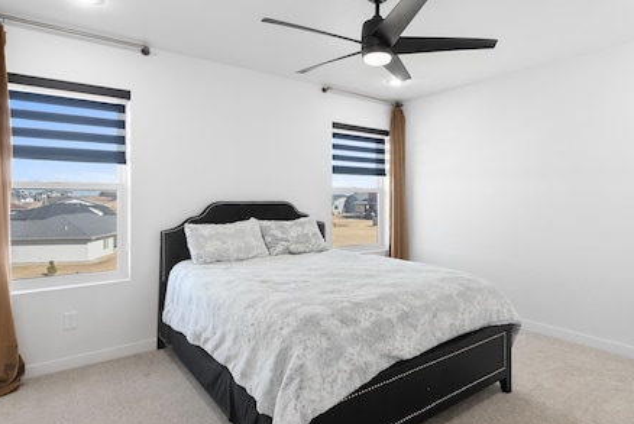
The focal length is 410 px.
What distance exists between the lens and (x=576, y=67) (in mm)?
3381

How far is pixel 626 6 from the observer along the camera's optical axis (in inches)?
99.2

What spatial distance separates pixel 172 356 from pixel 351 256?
164 centimetres

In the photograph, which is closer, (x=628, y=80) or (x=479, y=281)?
(x=479, y=281)

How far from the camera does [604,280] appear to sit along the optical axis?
10.5 feet

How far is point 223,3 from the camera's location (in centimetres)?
275

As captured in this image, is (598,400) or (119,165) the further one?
(119,165)

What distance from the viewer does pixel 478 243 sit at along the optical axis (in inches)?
167

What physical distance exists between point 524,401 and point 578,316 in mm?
1432

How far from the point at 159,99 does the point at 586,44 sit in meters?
3.57

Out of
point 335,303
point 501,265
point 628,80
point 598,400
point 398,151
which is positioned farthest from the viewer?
point 398,151

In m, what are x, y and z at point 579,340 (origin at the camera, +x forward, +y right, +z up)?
(3.37, 2.33, -1.14)

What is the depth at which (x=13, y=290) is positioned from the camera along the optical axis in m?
3.11

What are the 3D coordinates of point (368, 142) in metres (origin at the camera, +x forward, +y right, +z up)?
(5.13, 0.68, 0.88)

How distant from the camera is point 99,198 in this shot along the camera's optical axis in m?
3.49

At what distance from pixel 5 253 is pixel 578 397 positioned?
12.7ft

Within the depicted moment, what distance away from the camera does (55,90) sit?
3254mm

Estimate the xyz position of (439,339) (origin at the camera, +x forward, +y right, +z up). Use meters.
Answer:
(2.13, 0.67, -0.69)

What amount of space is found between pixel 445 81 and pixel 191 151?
2.66m

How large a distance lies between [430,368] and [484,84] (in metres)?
3.22

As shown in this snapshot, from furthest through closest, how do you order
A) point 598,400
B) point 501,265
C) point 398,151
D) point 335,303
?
1. point 398,151
2. point 501,265
3. point 598,400
4. point 335,303

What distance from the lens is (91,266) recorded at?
3.46m

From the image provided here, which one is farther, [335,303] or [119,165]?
[119,165]
